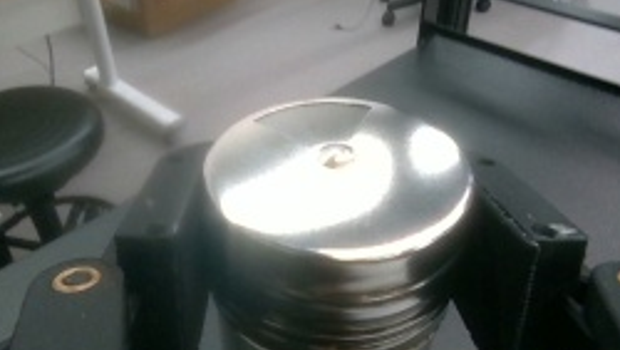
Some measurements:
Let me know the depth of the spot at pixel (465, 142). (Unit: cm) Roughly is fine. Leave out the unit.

23

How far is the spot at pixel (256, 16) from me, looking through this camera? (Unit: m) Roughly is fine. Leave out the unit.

2.26

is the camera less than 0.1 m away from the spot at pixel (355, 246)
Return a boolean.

True

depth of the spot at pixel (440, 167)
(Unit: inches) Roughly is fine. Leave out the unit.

3

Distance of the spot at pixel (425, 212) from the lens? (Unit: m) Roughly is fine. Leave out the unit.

0.07

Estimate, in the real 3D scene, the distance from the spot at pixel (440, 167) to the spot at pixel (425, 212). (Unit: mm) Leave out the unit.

10

